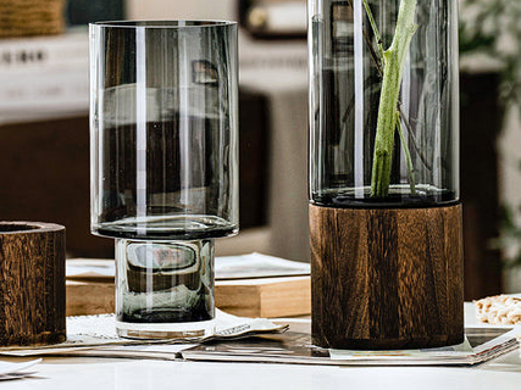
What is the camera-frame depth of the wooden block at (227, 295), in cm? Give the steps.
Edges: (67, 300), (310, 295)
Physical size across the view ≈ 18.7 cm
Size in the image = √((310 - 67)² + (300 - 295)²) = 243 px
Focal length ≈ 2600 px
Distance = focal length · physical size / size in the image = 2600 · 18.7 / 243 = 200.1 cm
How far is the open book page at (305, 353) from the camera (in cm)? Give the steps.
Edges: (190, 347), (518, 347)
Physical size across the view ≈ 22.6 cm
Size in the image = 518 - 190 = 328 px
Distance = focal length · physical size / size in the image = 2600 · 22.6 / 328 = 179.1 cm
